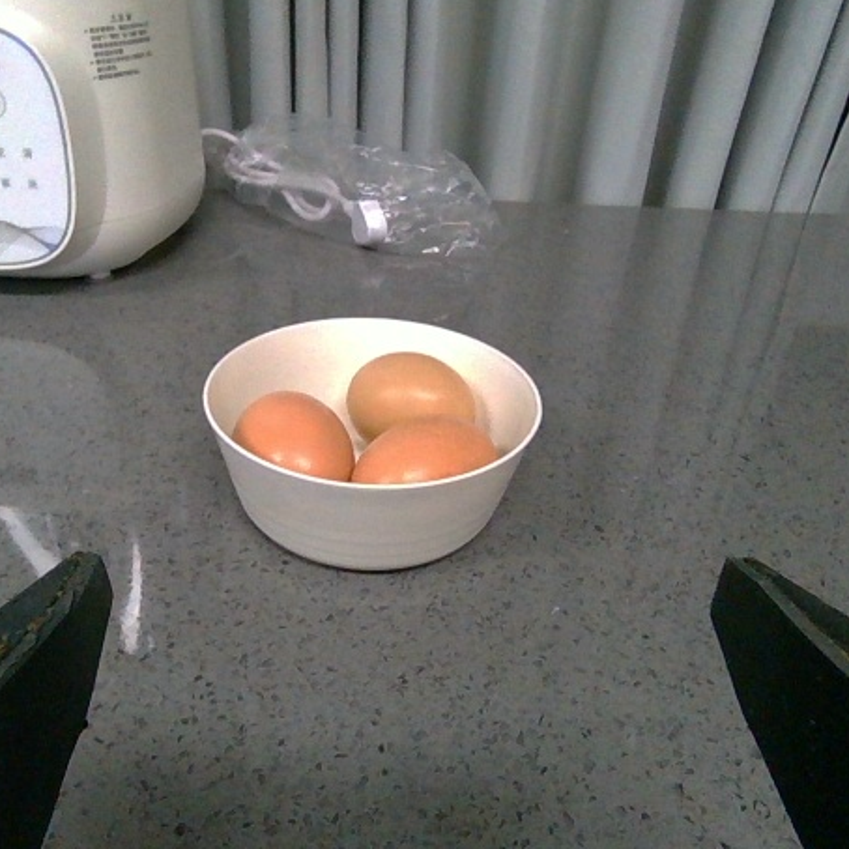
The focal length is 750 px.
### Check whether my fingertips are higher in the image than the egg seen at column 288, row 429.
No.

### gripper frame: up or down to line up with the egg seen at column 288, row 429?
down

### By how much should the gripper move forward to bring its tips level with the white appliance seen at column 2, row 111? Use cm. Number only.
34.1

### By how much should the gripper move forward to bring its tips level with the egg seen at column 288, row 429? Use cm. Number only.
14.2

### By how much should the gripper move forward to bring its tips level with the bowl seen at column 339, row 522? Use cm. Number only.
10.8

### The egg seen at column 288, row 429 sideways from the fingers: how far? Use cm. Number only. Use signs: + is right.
-2.5

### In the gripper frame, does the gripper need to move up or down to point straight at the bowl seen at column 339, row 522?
down

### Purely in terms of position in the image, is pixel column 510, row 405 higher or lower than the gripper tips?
Higher.

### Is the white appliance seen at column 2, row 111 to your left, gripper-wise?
Yes.

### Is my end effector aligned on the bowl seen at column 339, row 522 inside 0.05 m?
No.

